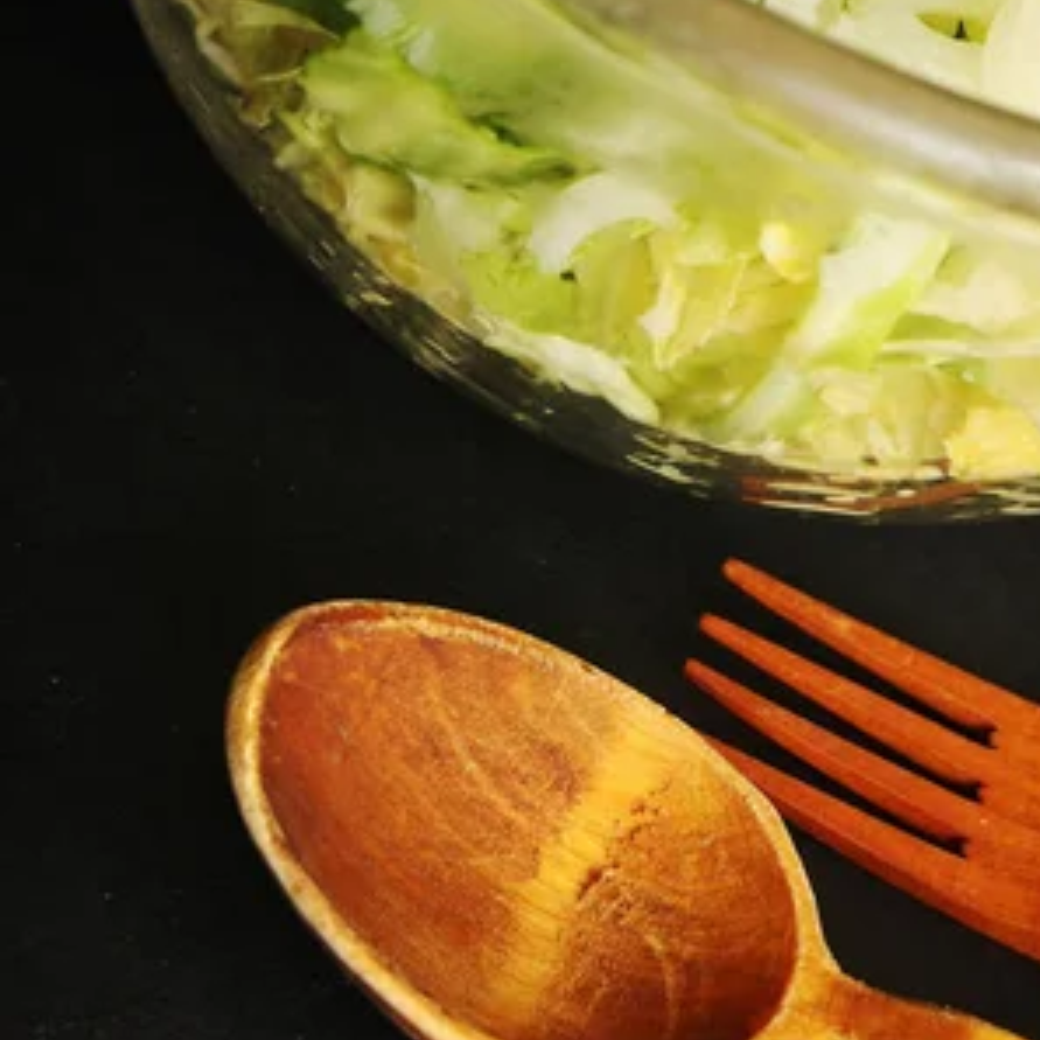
What's the minimum gripper opening that fits around the spoon bowl at column 520, row 856? I need it in cm. -> 4.9 centimeters
What's larger, the fork tine at column 884, row 653 or the spoon bowl at column 520, row 856? -> The spoon bowl
Grasp planning: width of the fork tine at column 884, row 653? I need it in cm. -> 0.5 centimeters
